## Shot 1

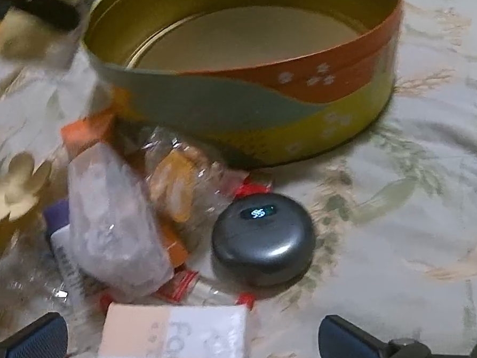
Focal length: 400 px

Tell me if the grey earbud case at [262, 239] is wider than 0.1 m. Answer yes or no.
no
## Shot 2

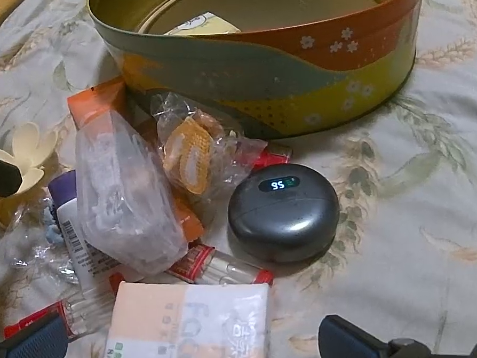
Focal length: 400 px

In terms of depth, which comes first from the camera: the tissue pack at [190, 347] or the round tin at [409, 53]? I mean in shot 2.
the tissue pack
